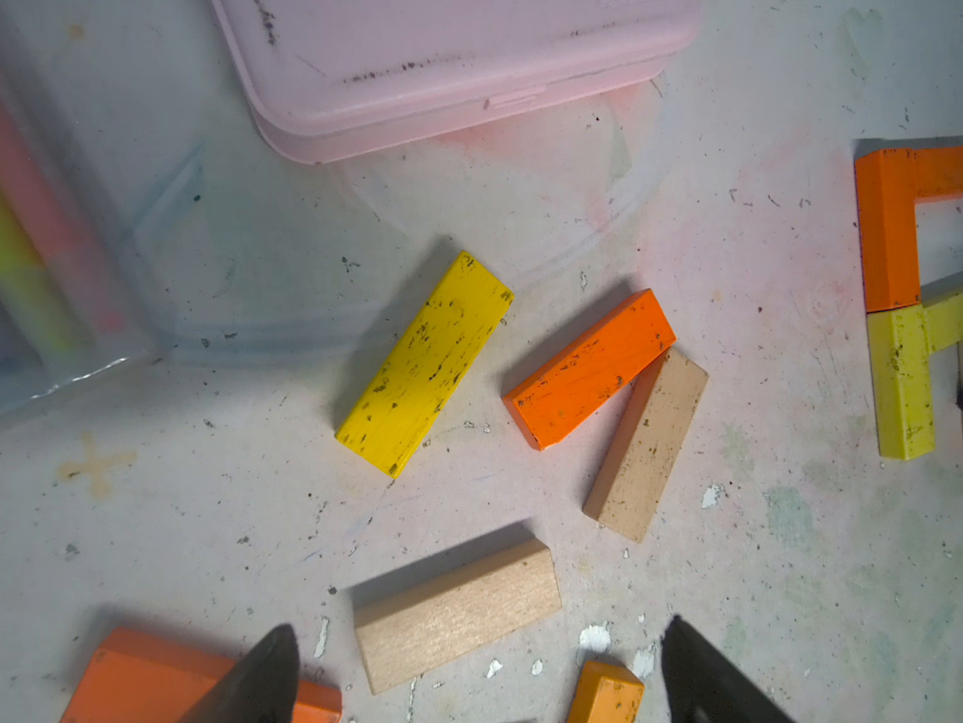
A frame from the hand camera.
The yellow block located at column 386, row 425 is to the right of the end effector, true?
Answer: No.
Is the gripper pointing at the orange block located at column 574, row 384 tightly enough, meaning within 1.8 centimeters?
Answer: No.
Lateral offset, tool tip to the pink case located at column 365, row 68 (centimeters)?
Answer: Left by 4.0 centimeters.
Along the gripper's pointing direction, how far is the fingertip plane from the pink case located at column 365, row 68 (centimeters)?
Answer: 11.7 centimeters.
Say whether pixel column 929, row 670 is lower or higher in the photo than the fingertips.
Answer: Lower.
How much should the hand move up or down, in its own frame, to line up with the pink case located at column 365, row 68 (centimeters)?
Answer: Up by 11.5 centimeters.
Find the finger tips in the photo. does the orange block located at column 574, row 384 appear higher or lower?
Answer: Higher.
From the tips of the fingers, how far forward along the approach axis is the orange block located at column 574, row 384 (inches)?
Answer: 4.4 inches.
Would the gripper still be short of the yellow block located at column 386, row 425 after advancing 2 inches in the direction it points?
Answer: Yes.
